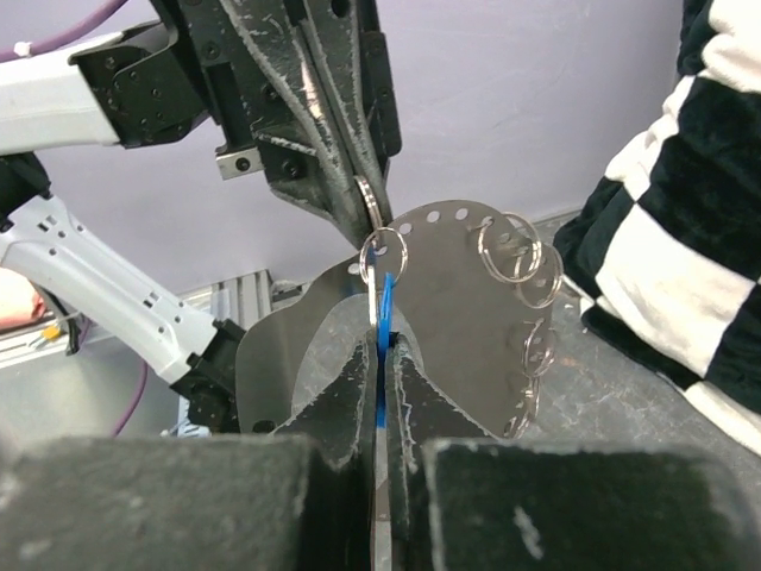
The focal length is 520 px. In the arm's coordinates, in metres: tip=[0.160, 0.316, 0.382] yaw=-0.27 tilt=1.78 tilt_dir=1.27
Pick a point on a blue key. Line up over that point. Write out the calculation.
Blue key: at (382, 319)
Where the gripper would land: (383, 345)
Gap right in the picture ≈ 0.001 m
Gap up in the picture ≈ -0.005 m (as if seen from straight overhead; perspective puts the point's pixel above the landing spot)
Picture right, in the arm's axes = (cos(yaw), sin(yaw)) = (cos(-0.27), sin(-0.27)) = (0.964, -0.267)
Picture up, in the arm's axes = (-sin(yaw), cos(yaw)) = (0.267, 0.964)
Move = gap right × picture right + gap up × picture up = 0.001 × (0.964, -0.267) + (-0.005) × (0.267, 0.964) = (0.000, -0.005) m
Target = tip + move = (0.160, 0.316) + (0.000, -0.005) = (0.160, 0.311) m
Length of the move = √(0.000² + (-0.005)²) = 0.005 m
Already lined up (within 0.02 m)? 0.005 < 0.02, so yes
